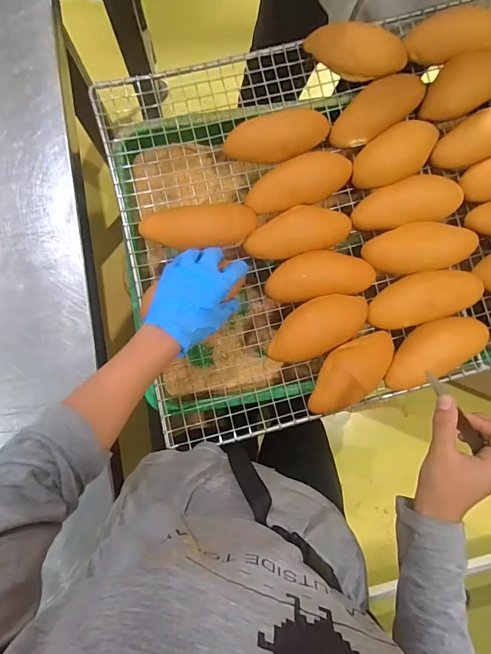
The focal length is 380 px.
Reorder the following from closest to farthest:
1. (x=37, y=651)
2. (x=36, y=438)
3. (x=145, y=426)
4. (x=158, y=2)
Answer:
(x=37, y=651)
(x=36, y=438)
(x=145, y=426)
(x=158, y=2)

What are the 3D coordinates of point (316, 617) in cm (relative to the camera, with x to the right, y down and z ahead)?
(4.3, 17.7, 23.3)

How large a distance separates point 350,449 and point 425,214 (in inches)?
40.42

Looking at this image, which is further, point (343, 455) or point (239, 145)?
point (343, 455)

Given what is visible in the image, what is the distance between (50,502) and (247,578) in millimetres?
170

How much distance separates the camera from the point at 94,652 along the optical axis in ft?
0.567

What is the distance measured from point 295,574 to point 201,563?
8.0cm

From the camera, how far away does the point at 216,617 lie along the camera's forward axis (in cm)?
20.0

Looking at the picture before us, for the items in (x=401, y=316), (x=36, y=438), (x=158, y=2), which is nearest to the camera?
(x=36, y=438)

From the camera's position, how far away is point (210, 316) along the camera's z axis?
45.4 centimetres

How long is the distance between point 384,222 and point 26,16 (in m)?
0.576

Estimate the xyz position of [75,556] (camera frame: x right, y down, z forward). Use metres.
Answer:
(-0.200, 0.271, 0.451)

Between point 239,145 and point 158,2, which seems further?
point 158,2

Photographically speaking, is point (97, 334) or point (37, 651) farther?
point (97, 334)

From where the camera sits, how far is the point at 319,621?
231mm

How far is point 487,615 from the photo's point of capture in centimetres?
129.2

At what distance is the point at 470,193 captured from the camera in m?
0.536

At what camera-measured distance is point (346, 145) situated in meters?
0.544

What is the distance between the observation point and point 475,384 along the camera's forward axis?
58.98 inches

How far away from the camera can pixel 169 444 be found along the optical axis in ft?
1.622

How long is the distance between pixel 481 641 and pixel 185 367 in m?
1.510

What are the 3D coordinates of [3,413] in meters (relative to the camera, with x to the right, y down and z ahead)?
(-0.308, 0.110, 0.488)

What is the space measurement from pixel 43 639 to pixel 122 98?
1.945ft
